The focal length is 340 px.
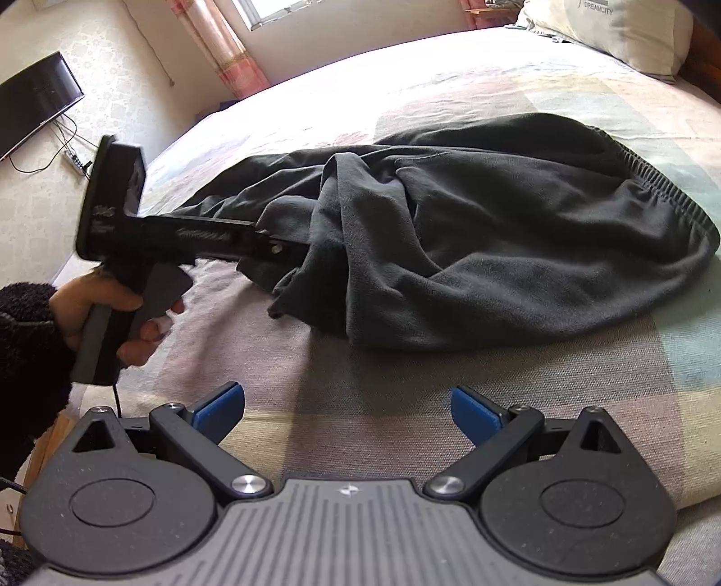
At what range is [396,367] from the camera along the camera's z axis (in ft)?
0.69

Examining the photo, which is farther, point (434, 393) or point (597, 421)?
point (434, 393)

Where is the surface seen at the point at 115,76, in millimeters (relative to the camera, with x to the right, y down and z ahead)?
(-1648, -1626, 1436)

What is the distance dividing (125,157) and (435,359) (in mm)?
247

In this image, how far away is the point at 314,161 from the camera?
38.9cm

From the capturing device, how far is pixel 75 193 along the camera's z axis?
1332mm

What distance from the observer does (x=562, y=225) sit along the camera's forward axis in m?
0.20

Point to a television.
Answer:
[32,99]

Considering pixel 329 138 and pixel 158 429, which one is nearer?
pixel 158 429

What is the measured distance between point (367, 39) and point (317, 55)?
0.40m

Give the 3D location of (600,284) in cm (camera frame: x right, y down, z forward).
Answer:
(16.2, -1.8, 17.6)

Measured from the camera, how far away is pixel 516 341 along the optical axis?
0.18 m

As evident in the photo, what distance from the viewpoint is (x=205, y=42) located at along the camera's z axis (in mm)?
1794

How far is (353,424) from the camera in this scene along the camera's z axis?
0.641 ft

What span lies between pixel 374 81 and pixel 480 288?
2.413 ft

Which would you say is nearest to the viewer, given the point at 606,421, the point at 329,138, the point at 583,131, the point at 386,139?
the point at 606,421

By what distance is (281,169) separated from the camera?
416 mm

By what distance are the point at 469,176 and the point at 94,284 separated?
0.30 metres

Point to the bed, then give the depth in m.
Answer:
(406,428), 0.182 m
